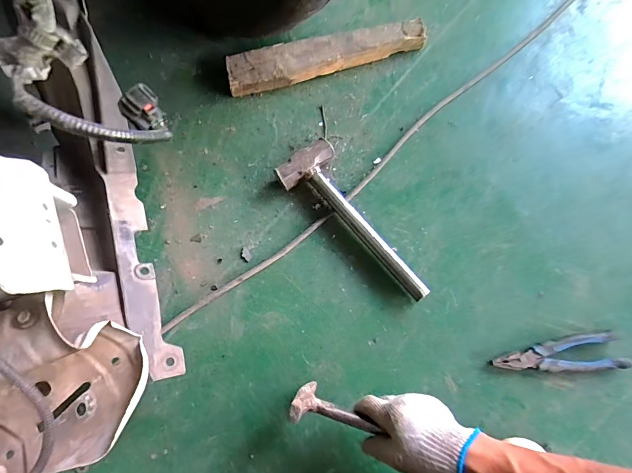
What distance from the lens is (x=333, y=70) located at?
2.268 feet

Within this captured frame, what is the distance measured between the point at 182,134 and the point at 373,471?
64.6 centimetres

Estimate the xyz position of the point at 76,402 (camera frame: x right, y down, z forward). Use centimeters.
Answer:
(-22.0, 15.3, 33.8)

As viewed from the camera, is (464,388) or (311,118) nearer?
(464,388)

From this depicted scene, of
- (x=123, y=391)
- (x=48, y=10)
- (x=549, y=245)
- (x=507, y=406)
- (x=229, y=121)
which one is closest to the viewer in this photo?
(x=48, y=10)

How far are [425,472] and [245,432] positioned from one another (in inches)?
10.73

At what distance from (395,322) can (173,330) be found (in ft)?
1.18

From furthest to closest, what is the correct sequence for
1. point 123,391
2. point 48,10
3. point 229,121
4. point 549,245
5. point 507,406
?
point 229,121
point 549,245
point 507,406
point 123,391
point 48,10

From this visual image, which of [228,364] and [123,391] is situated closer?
[123,391]

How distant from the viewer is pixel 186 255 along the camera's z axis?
0.63 meters

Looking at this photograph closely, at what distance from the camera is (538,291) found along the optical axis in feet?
1.94

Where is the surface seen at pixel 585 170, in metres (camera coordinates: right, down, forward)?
(0.531, -0.129, 0.723)

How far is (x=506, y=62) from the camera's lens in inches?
27.22

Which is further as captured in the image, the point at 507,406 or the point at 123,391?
the point at 507,406

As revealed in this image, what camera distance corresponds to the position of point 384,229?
632 mm

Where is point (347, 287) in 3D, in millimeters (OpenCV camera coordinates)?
(53, 84, 609)

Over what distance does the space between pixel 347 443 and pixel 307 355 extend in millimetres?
138

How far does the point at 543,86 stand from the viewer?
66.1 cm

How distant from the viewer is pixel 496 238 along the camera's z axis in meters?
0.62

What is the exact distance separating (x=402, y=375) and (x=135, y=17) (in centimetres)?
82.4

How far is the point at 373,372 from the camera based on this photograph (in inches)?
22.55

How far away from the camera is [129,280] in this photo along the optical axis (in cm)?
50.8

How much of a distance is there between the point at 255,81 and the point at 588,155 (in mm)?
637
